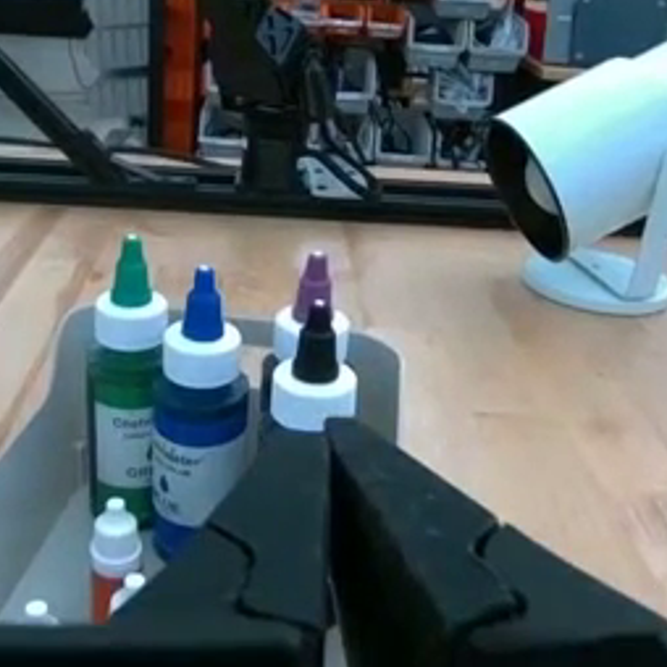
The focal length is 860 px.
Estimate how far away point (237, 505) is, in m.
0.079
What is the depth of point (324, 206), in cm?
72.7
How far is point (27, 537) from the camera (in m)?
0.322
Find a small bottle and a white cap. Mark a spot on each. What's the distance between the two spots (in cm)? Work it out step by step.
Small bottle: pixel (198, 389), depth ≈ 29.5 cm
White cap: pixel (303, 403), depth ≈ 26.7 cm
Offset across the image ≈ 3.4 cm
Depth offset = 29.5 - 26.7 = 2.8 cm
Distance = sqrt(offset across the image^2 + depth offset^2) = sqrt(3.4^2 + 2.8^2) = 4.4 cm
